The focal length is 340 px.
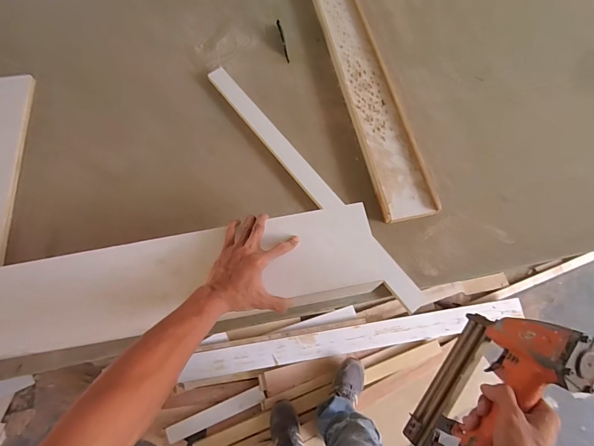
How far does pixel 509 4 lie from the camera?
35.95 inches

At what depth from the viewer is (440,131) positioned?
78.2 centimetres

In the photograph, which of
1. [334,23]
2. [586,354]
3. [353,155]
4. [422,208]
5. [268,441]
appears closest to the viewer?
[586,354]

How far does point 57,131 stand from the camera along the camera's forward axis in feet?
2.662

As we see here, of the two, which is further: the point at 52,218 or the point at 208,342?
the point at 208,342

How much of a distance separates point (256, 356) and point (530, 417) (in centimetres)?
99.2

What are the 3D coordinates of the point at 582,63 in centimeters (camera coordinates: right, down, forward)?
(70.9, -39.6, 84.0)

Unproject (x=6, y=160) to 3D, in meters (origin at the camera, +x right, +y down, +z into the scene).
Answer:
(-0.654, -0.140, 0.764)

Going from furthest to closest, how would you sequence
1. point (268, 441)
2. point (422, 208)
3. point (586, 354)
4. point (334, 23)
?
point (268, 441), point (334, 23), point (422, 208), point (586, 354)

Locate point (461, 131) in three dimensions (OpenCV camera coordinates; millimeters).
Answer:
(377, -210, 775)

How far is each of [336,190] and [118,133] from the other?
0.538m

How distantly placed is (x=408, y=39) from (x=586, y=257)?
1.263 metres

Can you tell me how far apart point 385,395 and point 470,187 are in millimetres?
876

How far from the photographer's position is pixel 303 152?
0.766 meters

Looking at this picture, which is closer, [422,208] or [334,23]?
[422,208]

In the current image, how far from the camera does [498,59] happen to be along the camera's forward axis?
2.808 feet

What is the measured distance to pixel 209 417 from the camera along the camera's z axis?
1259 millimetres

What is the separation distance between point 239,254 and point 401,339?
3.307 ft

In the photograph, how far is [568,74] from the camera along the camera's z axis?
0.792 meters

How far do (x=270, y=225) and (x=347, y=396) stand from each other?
862mm

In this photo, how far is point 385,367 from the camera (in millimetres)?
1269

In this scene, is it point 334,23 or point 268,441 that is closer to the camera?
point 334,23

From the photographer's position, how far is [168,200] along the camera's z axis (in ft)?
2.493
